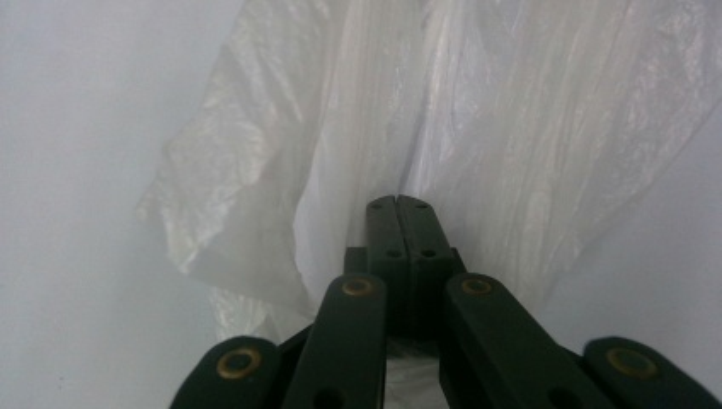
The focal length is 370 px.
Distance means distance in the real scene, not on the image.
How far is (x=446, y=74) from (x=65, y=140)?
14.0 cm

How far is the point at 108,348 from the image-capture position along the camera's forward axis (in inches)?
4.97

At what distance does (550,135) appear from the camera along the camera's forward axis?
13.2 cm

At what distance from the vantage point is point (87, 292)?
0.417 feet

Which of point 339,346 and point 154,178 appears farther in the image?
point 154,178

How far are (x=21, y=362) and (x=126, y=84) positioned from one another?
4.08 inches

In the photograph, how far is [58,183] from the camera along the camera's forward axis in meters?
0.13

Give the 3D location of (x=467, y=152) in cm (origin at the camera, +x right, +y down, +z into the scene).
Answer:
(3.8, -1.9, 13.4)

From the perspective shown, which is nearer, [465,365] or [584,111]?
[465,365]

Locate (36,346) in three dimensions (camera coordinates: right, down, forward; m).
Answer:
(-0.113, 0.049, 0.128)

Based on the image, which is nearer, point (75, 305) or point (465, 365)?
point (465, 365)

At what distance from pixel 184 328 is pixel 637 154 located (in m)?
0.17

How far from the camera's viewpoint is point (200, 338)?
12.6 centimetres

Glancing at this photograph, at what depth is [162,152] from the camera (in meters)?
0.12

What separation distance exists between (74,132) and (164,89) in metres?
0.04

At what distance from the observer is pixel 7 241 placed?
132 mm

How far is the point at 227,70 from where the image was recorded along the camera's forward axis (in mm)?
121

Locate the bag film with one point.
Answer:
(281,171)
